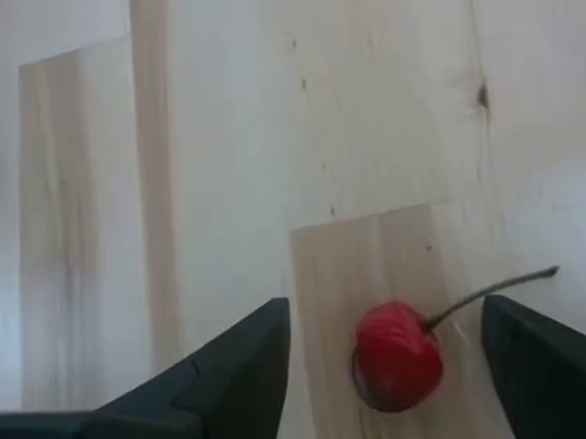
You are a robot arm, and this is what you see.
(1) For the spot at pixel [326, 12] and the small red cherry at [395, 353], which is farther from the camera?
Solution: the spot at pixel [326, 12]
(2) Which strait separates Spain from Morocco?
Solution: The Strait of Gibraltar separates Spain from Morocco.
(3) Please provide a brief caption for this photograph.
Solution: A red cherry on a wooden surface
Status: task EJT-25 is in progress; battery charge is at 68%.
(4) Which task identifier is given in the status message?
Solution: The task identifier given is EJT-25.
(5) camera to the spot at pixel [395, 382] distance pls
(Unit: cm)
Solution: 9.3 centimeters
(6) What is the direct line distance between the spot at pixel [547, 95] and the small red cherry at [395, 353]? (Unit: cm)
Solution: 7.3 centimeters
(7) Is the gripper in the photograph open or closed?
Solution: The gripper is open.
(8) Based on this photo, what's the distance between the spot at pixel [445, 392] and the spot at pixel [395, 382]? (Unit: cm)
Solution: 2.0 centimeters
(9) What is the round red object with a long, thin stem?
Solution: A cherry
